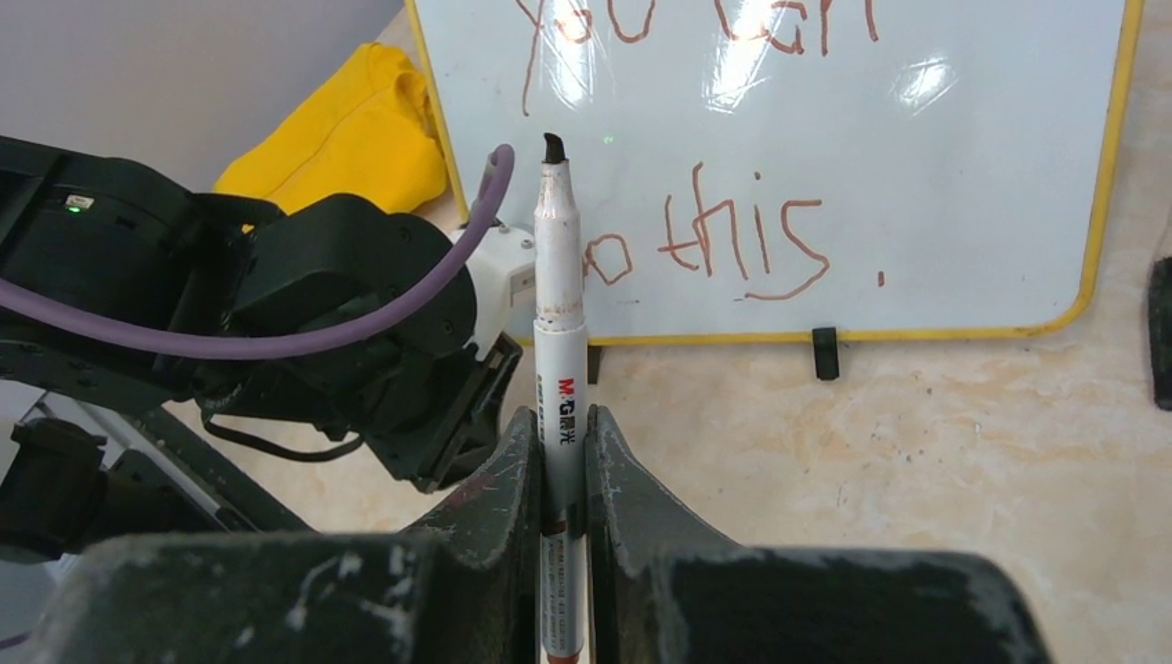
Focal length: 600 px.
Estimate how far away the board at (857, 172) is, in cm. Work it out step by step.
True span: about 34.8 cm
Edge pixels: (452, 172), (1111, 172)
Span in the image = 1111 - 452 = 659 px
Depth = focal length * true span / span in the image = 600 * 34.8 / 659 = 31.7 cm
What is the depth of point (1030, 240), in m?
0.296
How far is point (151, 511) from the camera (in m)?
0.478
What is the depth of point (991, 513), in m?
0.304
